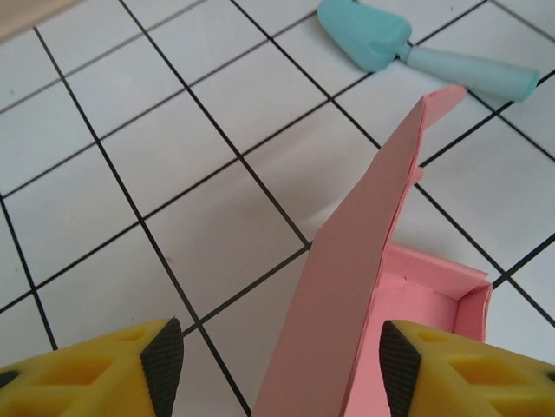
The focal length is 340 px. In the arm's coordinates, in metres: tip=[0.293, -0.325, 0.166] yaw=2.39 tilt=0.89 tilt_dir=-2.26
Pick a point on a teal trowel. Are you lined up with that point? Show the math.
Teal trowel: pixel (373, 35)
Going straight down, the gripper lands at: (295, 353)
Offset right in the picture ~ 0.079 m
Offset up in the picture ~ 0.274 m
Picture right, in the arm's axes = (cos(yaw), sin(yaw)) = (cos(2.39), sin(2.39)) = (-0.731, 0.683)
Picture up, in the arm's axes = (-sin(yaw), cos(yaw)) = (-0.683, -0.731)
Move = offset right * picture right + offset up * picture up = 0.079 * (-0.731, 0.683) + 0.274 * (-0.683, -0.731) = (-0.245, -0.146) m
Goal = tip + move = (0.293, -0.325) + (-0.245, -0.146) = (0.048, -0.471) m
Length of the move = sqrt((-0.245)**2 + (-0.146)**2) = 0.285 m
Lined up (within 0.02 m)? 0.285 >= 0.02, so no
